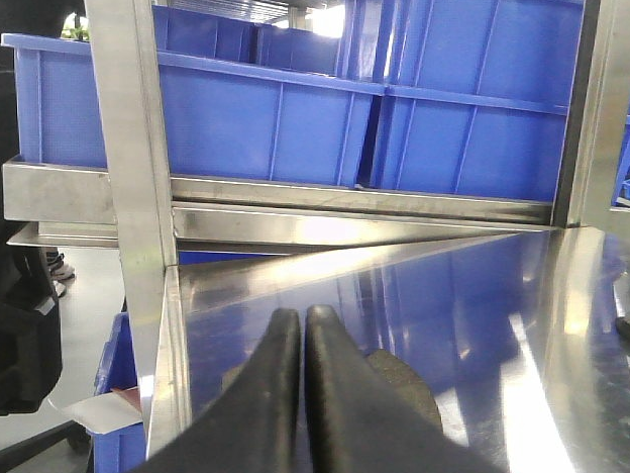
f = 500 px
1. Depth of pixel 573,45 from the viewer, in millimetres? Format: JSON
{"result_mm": 732}
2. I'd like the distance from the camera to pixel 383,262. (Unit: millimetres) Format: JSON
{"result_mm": 641}
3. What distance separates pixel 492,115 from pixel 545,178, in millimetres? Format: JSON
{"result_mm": 145}
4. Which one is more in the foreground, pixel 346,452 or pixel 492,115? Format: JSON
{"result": "pixel 346,452"}
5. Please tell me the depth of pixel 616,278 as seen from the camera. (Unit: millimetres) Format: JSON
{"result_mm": 589}
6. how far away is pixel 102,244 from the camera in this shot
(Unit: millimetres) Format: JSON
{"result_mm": 656}
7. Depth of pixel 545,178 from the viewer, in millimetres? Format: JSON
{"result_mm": 797}
